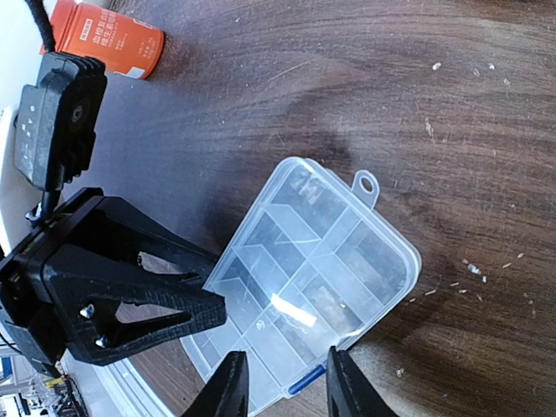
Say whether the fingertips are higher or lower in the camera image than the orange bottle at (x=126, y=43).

In the camera image, the fingertips appear lower than the orange bottle at (x=126, y=43).

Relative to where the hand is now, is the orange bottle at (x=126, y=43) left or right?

Pretty sure it's left.

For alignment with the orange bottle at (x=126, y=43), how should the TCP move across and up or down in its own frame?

Move 13.2 cm left and 13.3 cm up.

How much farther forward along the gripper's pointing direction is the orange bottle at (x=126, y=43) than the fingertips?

17.1 cm along the approach axis.

